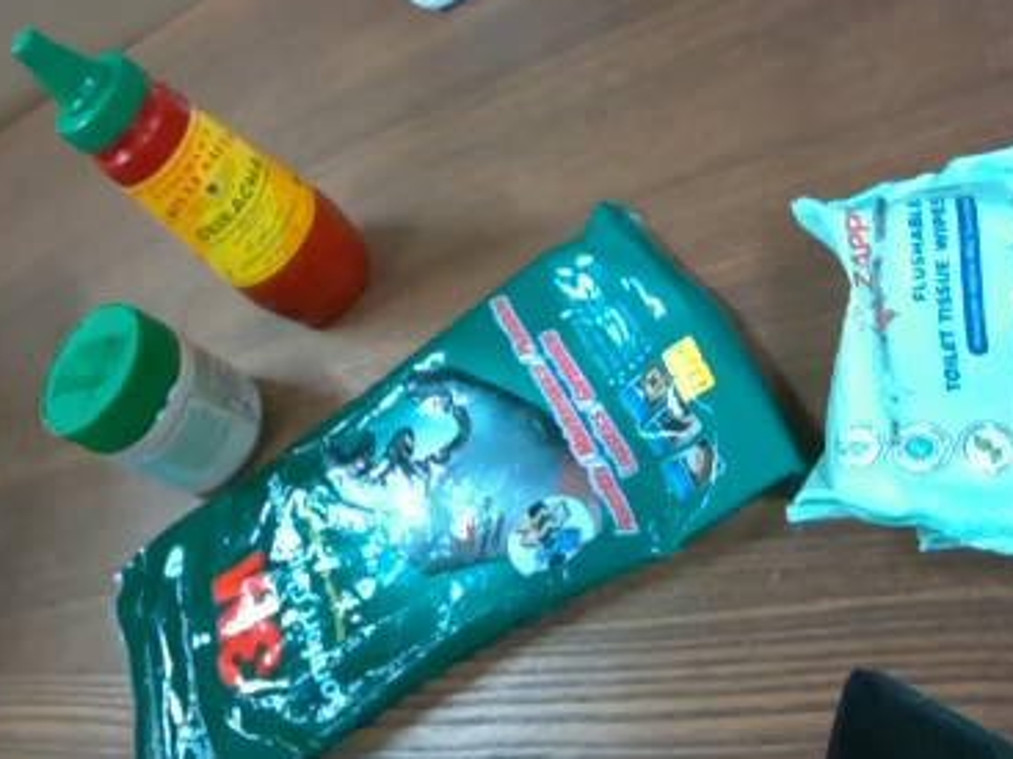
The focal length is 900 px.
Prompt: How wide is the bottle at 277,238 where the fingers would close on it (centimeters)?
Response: 4.6

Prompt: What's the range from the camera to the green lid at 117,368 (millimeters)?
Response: 380

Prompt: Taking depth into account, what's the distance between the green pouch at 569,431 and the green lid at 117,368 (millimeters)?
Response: 192

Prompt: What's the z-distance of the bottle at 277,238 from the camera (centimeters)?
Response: 39.3

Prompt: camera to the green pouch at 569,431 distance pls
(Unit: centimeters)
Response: 32.1

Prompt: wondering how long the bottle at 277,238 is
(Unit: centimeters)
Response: 17.9

